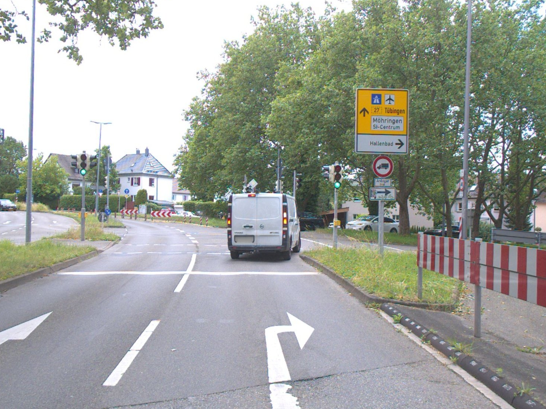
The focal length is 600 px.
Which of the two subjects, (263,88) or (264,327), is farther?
(263,88)

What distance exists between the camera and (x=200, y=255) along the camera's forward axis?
1934 cm

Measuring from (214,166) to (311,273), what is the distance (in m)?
43.8

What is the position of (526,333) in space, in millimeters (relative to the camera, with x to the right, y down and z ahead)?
(3288, 1601, 7821)

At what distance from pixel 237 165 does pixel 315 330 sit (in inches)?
1751

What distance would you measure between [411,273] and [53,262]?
8895 mm

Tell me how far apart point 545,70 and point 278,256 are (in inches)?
1170

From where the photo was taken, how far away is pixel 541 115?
39620 millimetres

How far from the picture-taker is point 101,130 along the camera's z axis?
171 feet

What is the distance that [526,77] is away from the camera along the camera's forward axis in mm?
40592

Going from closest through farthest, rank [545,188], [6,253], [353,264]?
[353,264] < [6,253] < [545,188]

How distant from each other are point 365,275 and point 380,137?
6.13m

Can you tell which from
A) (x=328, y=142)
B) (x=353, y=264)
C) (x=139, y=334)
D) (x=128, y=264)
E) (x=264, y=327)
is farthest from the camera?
(x=328, y=142)

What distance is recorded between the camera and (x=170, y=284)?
12.3 m

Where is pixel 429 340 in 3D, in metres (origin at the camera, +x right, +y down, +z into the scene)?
(1.86, 1.54, 7.15)

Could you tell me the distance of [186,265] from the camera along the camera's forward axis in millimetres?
16122

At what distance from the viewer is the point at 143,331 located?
746 centimetres

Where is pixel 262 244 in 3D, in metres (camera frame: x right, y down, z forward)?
(-0.30, 1.11, 17.30)

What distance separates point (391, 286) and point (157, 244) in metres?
16.4

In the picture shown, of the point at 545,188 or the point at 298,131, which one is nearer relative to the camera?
the point at 298,131

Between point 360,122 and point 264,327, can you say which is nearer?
point 264,327

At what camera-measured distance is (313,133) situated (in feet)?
117

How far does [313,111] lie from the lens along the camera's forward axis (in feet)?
118
